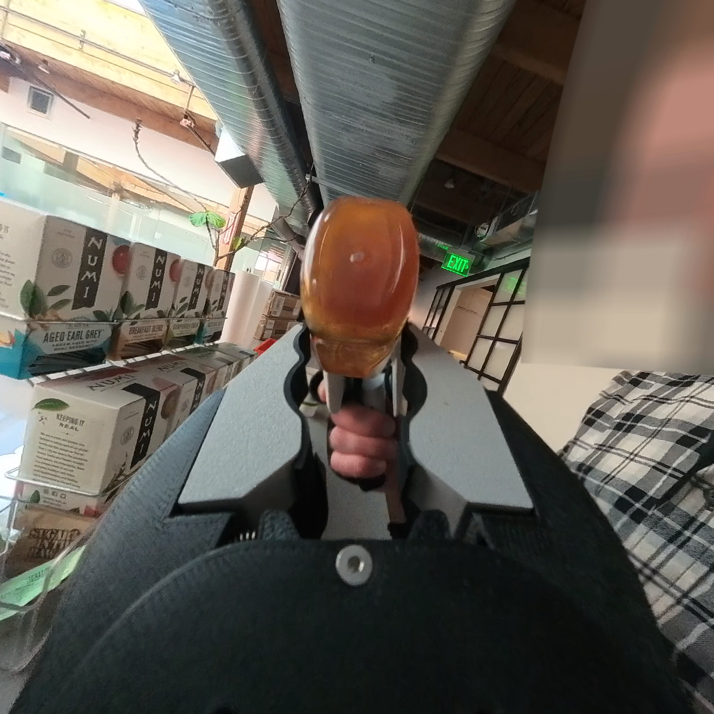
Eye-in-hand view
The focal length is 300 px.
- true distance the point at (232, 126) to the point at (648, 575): 3.638 meters
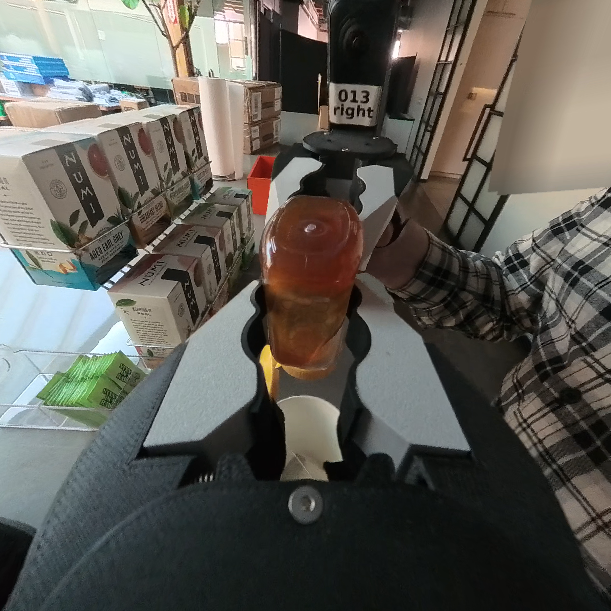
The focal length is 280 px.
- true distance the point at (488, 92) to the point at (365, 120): 5.162 meters
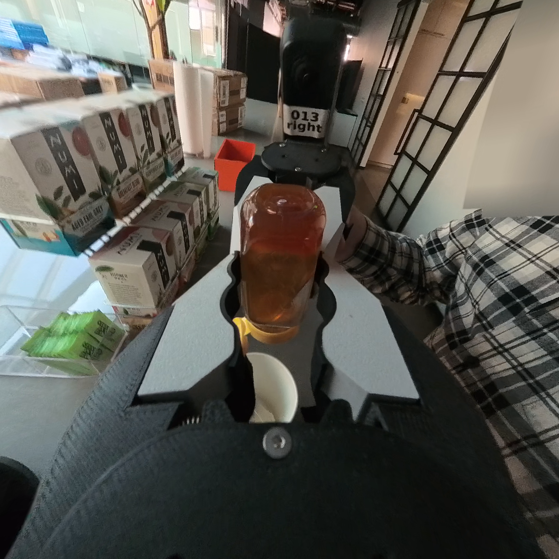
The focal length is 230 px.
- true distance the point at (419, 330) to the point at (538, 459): 2.048 meters
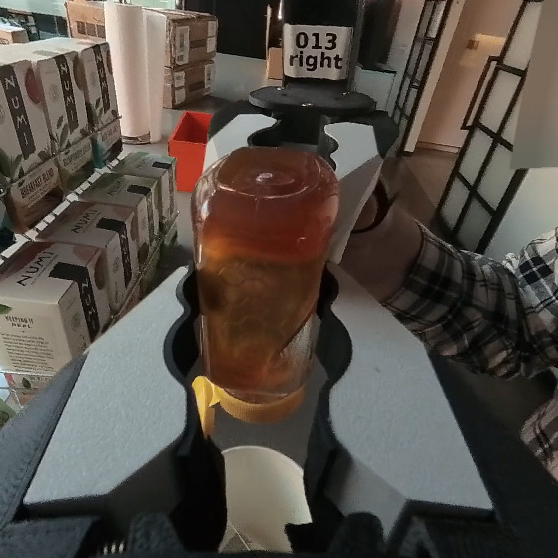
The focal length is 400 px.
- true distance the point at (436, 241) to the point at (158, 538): 0.378 meters
